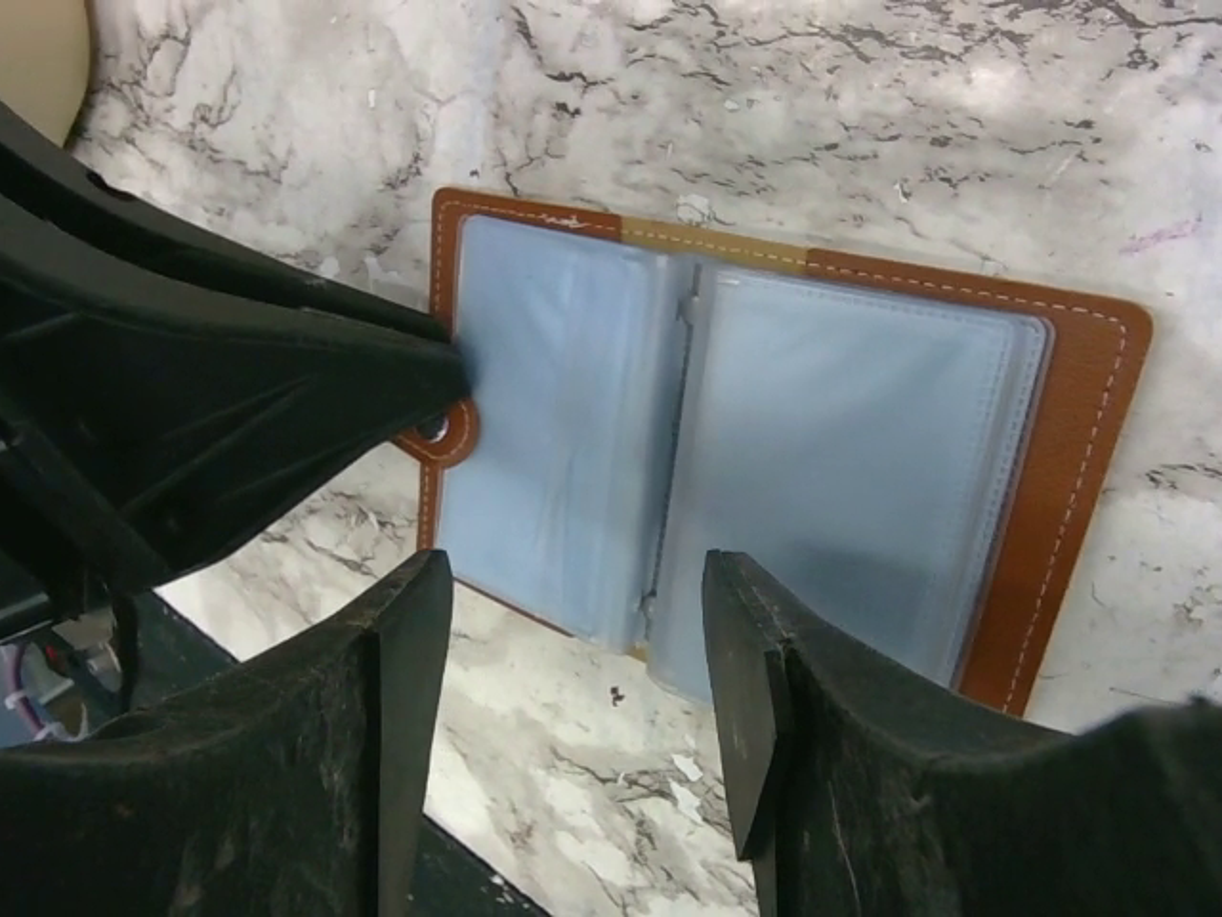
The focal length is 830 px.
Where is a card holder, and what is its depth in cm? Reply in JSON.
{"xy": [833, 411], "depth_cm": 16.4}
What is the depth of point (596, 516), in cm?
19.0
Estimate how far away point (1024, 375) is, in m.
0.14
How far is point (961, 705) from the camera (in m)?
0.08
